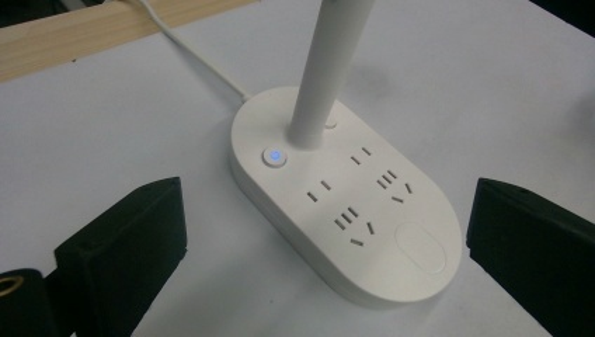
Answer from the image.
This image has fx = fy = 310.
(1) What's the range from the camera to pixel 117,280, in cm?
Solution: 6.2 centimeters.
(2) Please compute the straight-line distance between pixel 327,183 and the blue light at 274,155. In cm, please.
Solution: 3.9 centimeters.
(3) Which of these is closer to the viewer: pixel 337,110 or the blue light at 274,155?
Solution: The blue light at 274,155.
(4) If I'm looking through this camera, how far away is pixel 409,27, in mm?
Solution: 367 millimeters.
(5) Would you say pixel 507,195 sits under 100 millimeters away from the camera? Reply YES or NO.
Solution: YES.
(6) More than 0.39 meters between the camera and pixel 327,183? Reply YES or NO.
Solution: NO.
